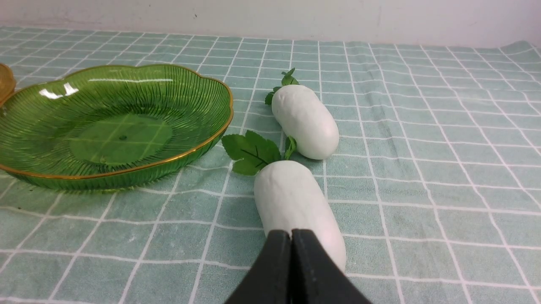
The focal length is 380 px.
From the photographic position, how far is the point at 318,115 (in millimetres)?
393

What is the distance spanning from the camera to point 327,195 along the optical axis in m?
0.359

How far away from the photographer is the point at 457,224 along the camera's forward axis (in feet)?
1.087

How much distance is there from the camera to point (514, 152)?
0.428m

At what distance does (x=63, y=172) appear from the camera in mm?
374

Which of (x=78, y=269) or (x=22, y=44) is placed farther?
(x=22, y=44)

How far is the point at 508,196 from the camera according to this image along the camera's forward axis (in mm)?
365

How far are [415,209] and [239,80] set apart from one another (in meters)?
0.336

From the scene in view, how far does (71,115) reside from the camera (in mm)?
454

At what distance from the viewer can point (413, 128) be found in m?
0.468

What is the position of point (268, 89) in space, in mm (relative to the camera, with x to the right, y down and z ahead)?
(-15, -101, 552)

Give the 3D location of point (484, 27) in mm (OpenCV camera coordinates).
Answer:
(376, -240, 703)

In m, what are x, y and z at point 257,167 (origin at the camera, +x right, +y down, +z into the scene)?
(-0.021, 0.008, 0.375)

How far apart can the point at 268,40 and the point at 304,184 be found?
503 mm

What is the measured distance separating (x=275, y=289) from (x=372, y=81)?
21.34 inches

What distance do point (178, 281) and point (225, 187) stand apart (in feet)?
0.363

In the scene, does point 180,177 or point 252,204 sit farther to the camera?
point 180,177

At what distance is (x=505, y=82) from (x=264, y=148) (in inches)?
17.06

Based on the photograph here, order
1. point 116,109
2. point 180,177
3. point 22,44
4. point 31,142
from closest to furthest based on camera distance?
1. point 180,177
2. point 31,142
3. point 116,109
4. point 22,44

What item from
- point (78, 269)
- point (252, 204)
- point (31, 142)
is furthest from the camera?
point (31, 142)

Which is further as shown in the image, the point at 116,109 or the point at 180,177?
the point at 116,109

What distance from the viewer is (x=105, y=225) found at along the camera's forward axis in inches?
12.64

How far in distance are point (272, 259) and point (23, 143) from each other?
405 millimetres
